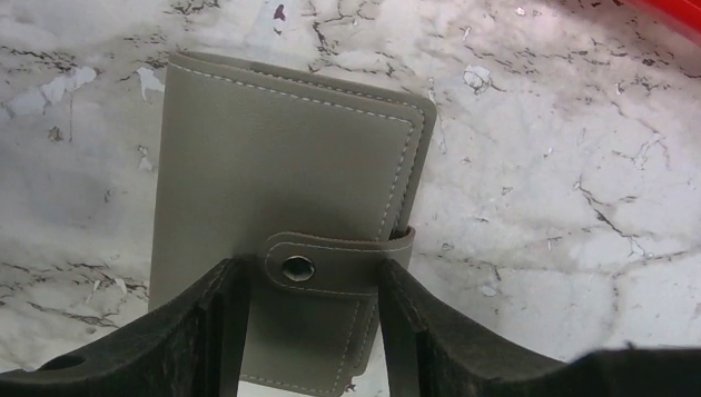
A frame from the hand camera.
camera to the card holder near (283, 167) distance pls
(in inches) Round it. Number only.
6
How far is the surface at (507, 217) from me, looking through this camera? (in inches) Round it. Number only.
6
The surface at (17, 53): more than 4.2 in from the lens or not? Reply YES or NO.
YES.
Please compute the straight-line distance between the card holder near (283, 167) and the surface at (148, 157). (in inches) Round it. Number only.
2
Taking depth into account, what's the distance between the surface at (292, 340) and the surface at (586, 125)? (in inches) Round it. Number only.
5
